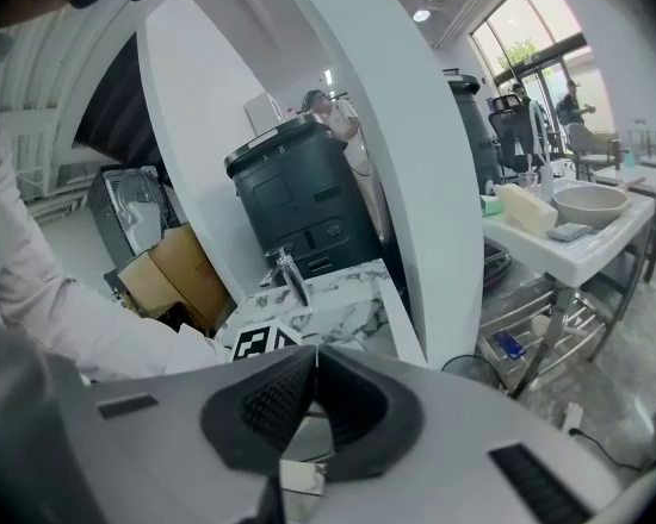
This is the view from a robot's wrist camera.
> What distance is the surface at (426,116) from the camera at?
32 cm
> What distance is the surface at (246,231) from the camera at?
97 cm
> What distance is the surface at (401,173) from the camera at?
38 cm
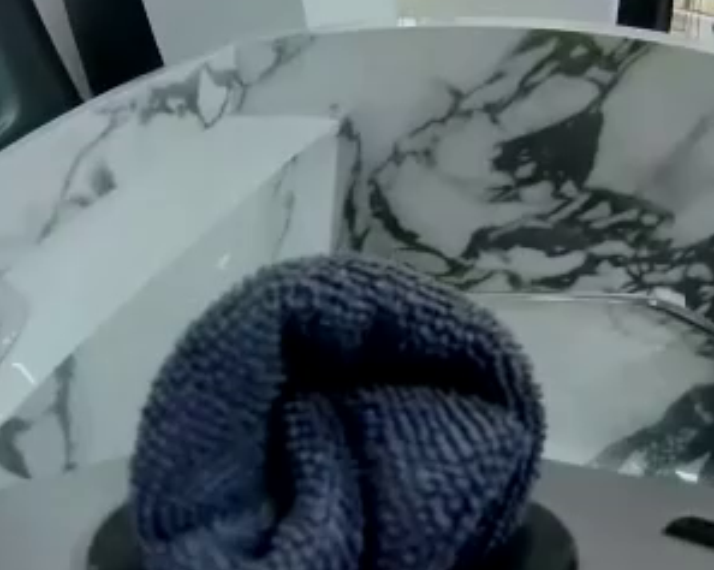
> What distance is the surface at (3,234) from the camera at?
11 cm
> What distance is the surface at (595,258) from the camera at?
18 cm
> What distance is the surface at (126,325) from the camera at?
10 cm
